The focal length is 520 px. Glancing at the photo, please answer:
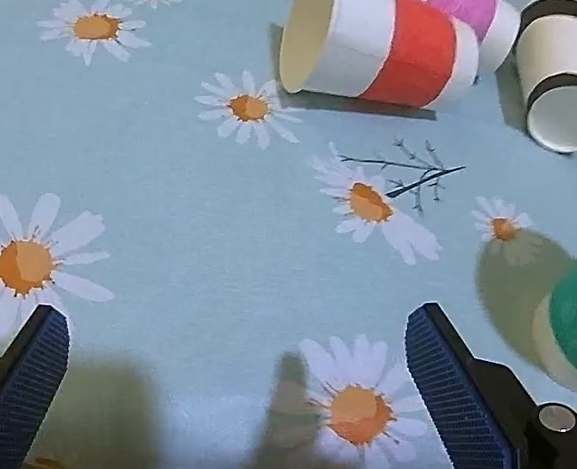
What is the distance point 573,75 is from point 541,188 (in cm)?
6.9

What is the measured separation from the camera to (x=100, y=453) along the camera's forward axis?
0.152 meters

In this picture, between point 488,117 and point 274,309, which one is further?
point 488,117

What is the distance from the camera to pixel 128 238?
19.4 centimetres

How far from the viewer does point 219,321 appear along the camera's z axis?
0.185 m

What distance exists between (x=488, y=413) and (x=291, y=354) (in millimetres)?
108

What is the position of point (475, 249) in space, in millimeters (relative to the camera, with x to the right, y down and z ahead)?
(88, 8, 235)

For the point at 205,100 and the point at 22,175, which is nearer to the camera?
the point at 22,175

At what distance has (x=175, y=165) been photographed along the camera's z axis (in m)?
0.221

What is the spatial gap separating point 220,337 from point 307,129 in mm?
119

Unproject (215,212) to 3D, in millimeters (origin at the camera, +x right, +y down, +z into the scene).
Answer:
(-30, -9, 211)

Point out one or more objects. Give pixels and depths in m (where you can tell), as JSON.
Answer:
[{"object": "black-band cup", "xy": [568, 72]}, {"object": "red-band cup", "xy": [378, 43]}, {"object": "table", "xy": [104, 136], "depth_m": 0.219}]

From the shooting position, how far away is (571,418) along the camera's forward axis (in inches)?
3.08

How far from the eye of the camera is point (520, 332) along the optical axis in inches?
8.43

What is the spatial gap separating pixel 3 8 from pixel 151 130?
139 mm

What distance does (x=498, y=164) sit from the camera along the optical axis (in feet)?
0.908

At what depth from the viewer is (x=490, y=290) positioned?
0.224 meters

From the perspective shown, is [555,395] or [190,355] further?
[555,395]
